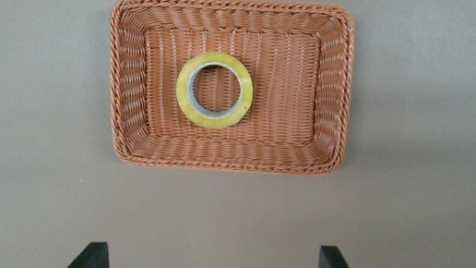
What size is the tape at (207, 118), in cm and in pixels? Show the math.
Actual size ≈ 11.2 cm
Edges: (176, 90), (252, 90)
Size in pixels = 252 - 176 = 76 px
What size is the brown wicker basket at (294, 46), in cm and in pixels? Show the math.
Actual size ≈ 34.3 cm
Edges: (111, 79), (350, 90)
Size in pixels = √((350 - 111)² + (90 - 79)²) = 239 px
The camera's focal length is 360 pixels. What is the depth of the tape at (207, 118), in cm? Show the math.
Distance = focal length × actual size / size in pixels = 360 × 11.2 / 76 = 53.1 cm
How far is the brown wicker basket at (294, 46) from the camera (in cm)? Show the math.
Distance = focal length × actual size / size in pixels = 360 × 34.3 / 239 = 51.7 cm
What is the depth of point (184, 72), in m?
0.524
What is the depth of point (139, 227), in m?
0.616
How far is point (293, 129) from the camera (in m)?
0.580
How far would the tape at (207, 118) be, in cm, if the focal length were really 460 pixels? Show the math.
Distance = focal length × actual size / size in pixels = 460 × 11.2 / 76 = 67.8 cm
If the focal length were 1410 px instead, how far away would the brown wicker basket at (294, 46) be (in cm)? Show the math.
Distance = focal length × actual size / size in pixels = 1410 × 34.3 / 239 = 202.4 cm
